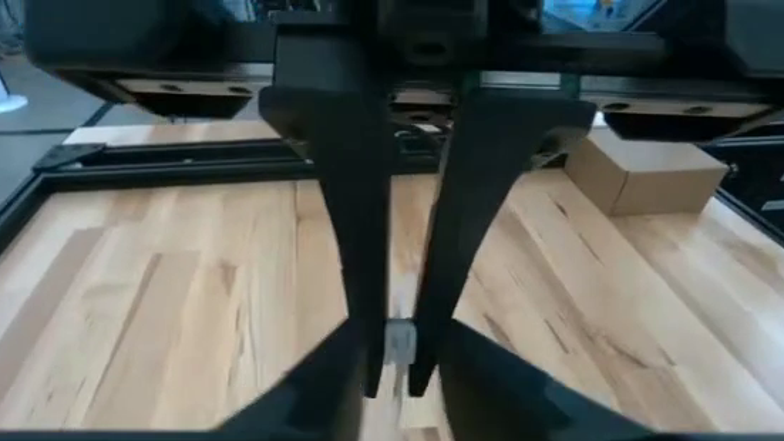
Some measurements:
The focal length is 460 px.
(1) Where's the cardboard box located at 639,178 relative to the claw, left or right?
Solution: right
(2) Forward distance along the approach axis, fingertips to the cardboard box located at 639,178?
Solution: 34.3 centimeters
